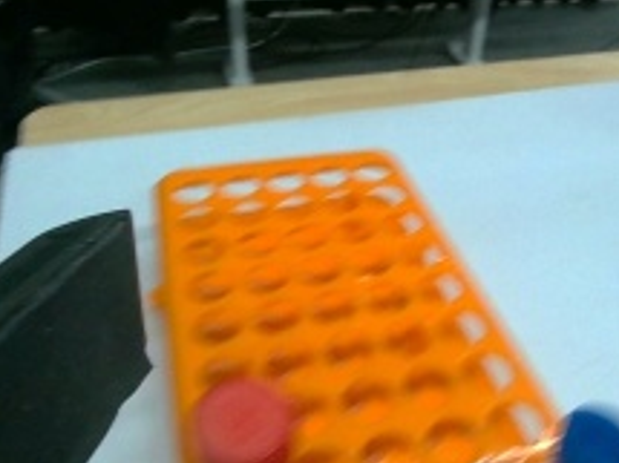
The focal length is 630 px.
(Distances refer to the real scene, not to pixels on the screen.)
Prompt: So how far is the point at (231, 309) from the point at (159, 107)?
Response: about 305 millimeters

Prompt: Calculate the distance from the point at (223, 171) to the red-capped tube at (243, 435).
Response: about 214 millimeters

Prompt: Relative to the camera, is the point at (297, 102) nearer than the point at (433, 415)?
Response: nope

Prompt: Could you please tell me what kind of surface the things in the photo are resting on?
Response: They are on a flat white surface with a light wooden edge.

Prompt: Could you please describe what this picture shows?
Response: A blurry close view shows an orange plastic rack with rows of round holes on a white surface, with a round red object at the rack's near left, a dark gripper part at the left edge and a blue object at the lower right.

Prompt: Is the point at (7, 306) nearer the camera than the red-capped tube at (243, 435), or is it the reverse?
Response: the point at (7, 306)

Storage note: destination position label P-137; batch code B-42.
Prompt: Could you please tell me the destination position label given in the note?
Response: P-137

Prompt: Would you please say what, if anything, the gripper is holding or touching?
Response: The gripper doesn't appear to be clearly holding anything, though the view is blurry and only part of it is visible.

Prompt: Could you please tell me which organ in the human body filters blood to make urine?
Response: The kidney

